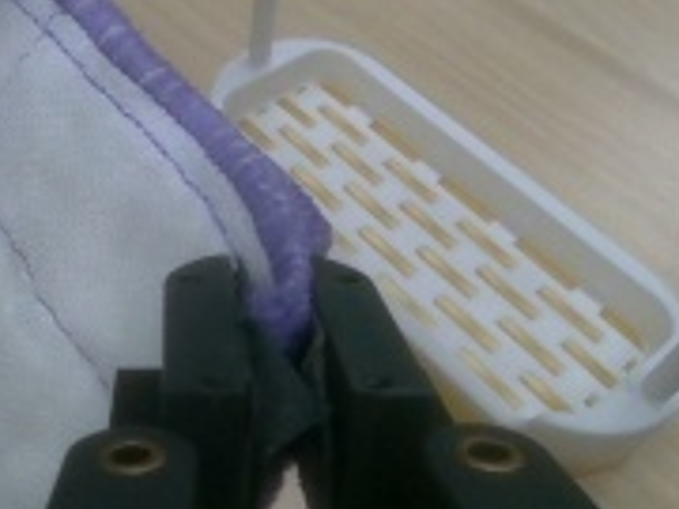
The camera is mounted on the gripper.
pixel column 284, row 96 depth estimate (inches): 11.3
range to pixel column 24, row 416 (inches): 4.6
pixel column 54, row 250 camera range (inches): 4.5
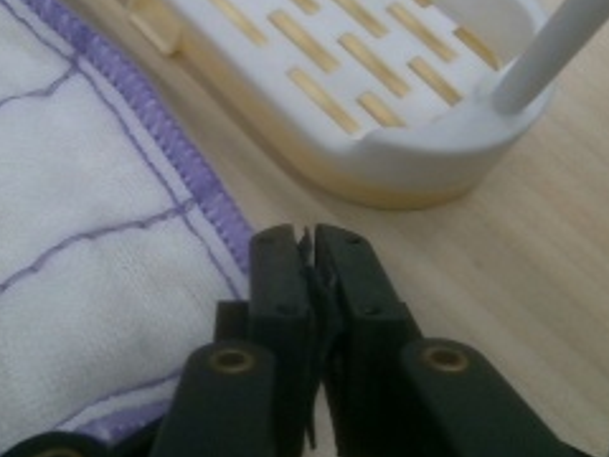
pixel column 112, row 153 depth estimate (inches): 4.4
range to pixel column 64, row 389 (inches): 3.5
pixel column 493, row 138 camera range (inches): 4.6
